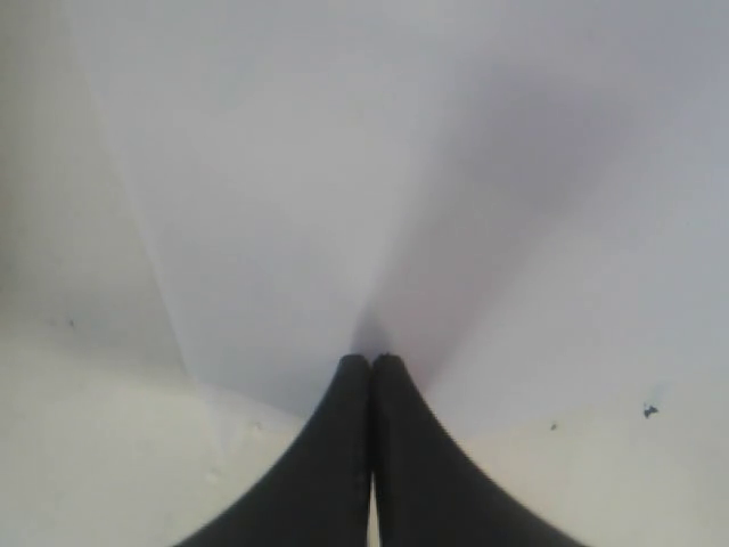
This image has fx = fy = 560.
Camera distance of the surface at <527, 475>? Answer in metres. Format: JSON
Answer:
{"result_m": 0.130}
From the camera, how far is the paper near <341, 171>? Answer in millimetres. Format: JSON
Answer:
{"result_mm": 117}
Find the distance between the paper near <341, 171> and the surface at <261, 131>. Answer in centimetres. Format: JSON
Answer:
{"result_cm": 1.8}
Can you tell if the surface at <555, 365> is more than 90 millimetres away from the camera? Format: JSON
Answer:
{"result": true}
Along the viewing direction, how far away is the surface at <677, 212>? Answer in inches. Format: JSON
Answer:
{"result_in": 4.9}
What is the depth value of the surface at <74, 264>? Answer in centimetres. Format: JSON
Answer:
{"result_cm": 11.5}
